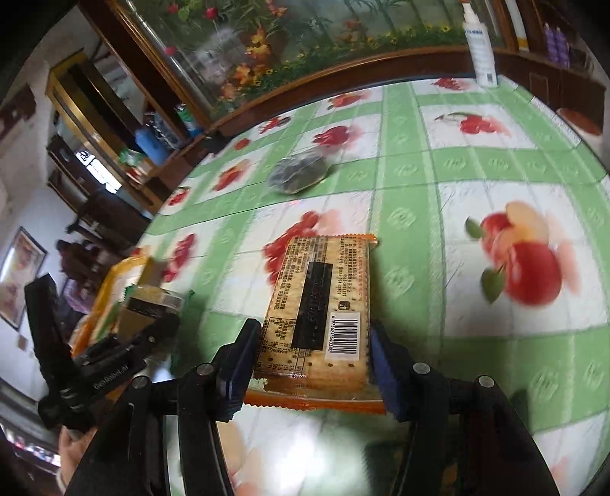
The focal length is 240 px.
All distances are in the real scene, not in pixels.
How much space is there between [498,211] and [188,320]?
309mm

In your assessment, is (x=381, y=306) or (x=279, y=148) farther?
(x=279, y=148)

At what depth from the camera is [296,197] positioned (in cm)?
25.3

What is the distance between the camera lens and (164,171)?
4.519 feet

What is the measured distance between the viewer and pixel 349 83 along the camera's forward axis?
867 millimetres

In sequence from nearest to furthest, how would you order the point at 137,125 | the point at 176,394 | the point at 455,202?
the point at 176,394
the point at 455,202
the point at 137,125

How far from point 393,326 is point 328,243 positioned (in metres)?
0.070

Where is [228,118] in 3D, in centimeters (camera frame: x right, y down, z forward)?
(-48.7, -85.0, 113.7)

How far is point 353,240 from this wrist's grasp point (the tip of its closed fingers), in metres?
0.066

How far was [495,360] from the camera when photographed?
0.298 ft

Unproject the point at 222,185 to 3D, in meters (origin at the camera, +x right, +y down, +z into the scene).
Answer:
(-0.162, -0.140, 0.391)

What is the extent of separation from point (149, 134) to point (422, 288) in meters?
1.921

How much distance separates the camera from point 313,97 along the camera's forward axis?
96.8 cm

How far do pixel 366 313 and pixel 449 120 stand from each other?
0.907 ft

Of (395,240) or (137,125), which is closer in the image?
(395,240)

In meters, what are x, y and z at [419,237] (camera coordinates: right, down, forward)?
(0.080, -0.018, 0.159)

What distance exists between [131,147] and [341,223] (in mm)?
2305

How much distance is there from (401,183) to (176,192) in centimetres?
55.4

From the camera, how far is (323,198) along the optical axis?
0.756 feet

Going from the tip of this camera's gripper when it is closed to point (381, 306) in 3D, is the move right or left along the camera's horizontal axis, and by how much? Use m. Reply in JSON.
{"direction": "right", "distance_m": 0.044}

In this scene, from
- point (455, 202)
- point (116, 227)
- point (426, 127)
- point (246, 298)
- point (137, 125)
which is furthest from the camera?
point (137, 125)

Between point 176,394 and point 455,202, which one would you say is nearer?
point 176,394

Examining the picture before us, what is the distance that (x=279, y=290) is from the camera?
135mm

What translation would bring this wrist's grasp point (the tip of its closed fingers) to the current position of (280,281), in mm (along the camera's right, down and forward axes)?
(-19, -25, 11)

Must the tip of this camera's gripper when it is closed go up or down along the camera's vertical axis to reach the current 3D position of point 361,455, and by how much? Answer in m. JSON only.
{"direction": "down", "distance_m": 0.071}

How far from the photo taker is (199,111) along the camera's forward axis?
112.8cm

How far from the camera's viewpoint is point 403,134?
240mm
